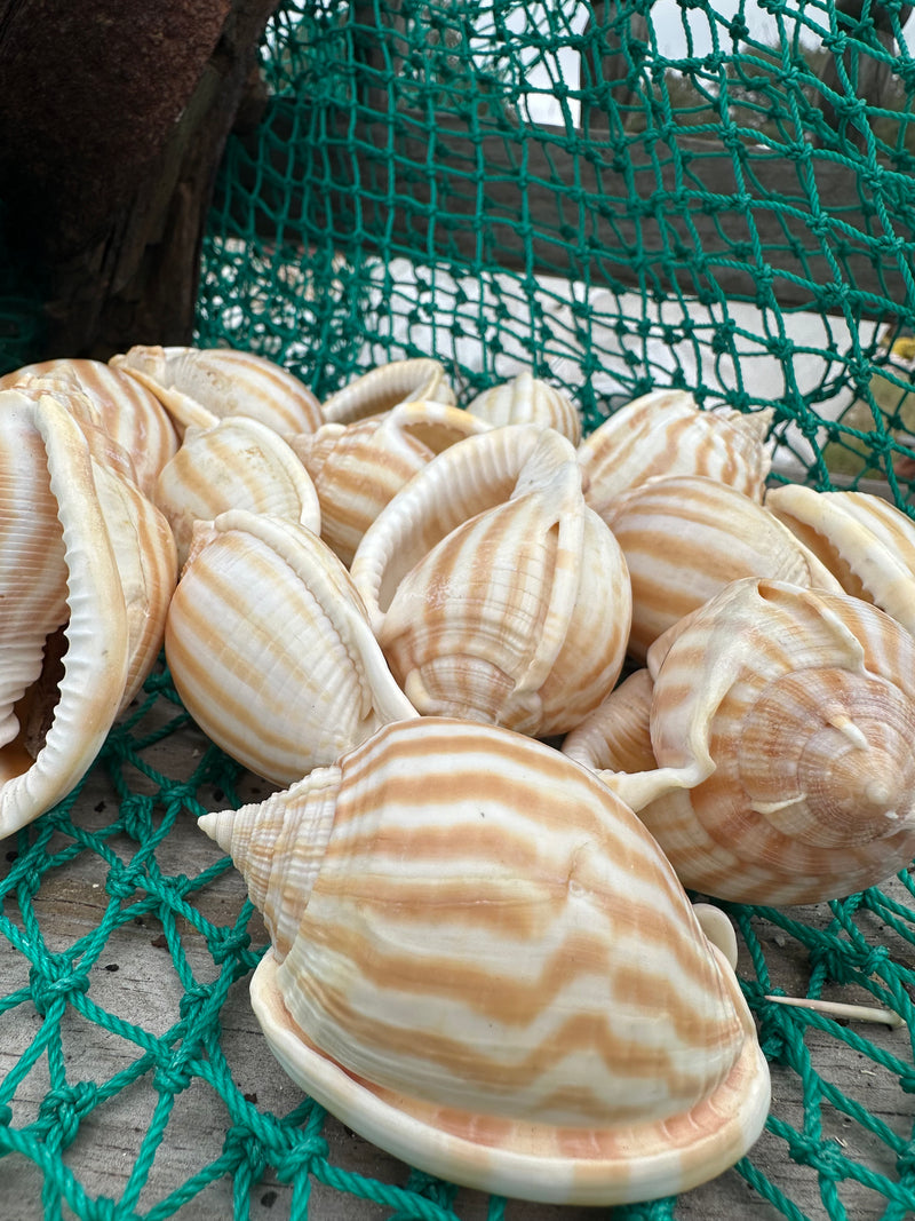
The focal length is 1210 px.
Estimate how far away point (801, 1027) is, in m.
0.140
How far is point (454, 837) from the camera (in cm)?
11.4
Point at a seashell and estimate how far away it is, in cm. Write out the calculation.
Pixel: (493, 970)
Opposite edges: (273, 795), (732, 1162)
Span in pixels = √((732 - 273)² + (1162 - 795)²) = 588 px
True span ≈ 5.5 cm
Depth = focal length × true span / span in pixels = 1210 × 5.5 / 588 = 11.3 cm
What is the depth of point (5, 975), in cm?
14.1
